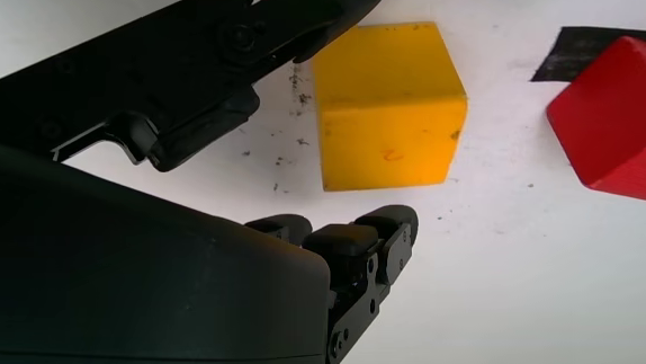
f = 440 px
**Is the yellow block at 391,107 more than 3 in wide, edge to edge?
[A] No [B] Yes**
A

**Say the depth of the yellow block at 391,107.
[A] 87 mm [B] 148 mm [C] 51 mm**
B

